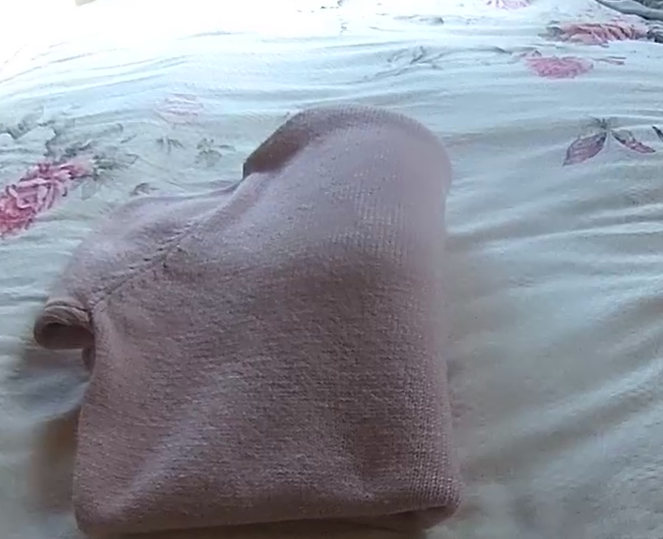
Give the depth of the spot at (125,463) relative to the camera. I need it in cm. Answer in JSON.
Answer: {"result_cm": 25.6}
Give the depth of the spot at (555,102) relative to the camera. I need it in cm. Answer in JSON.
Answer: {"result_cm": 55.3}
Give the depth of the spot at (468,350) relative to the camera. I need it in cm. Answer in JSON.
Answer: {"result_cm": 33.0}
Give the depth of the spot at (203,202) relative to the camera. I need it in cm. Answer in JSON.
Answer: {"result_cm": 40.1}
